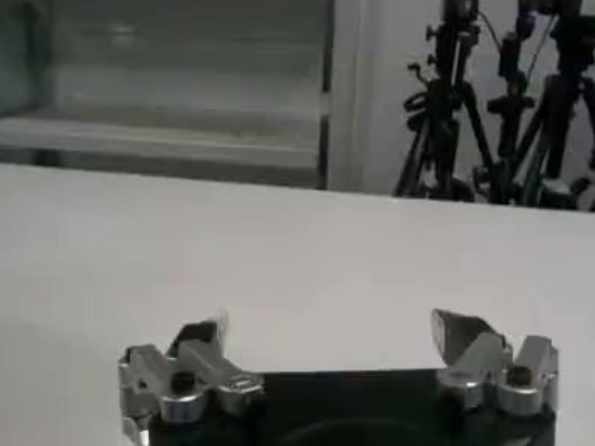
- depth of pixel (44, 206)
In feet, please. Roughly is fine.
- 2 feet
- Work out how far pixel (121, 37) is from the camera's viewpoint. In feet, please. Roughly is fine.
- 5 feet
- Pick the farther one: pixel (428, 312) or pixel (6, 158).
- Pixel (6, 158)
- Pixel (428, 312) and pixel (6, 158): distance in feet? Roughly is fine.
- 5 feet
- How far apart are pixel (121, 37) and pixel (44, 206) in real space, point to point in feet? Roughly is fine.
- 3 feet
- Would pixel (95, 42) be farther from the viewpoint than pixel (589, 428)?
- Yep
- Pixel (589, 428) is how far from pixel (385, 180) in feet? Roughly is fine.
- 4 feet
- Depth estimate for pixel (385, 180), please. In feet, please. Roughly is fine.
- 5 feet
